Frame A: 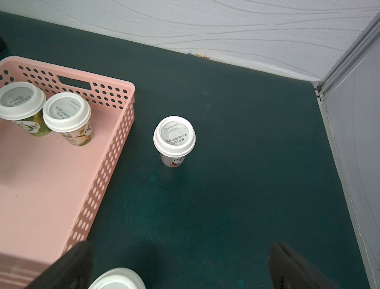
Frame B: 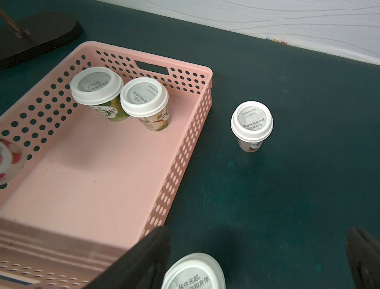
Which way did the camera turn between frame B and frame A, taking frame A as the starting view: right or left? left
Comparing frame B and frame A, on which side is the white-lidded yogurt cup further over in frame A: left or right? left
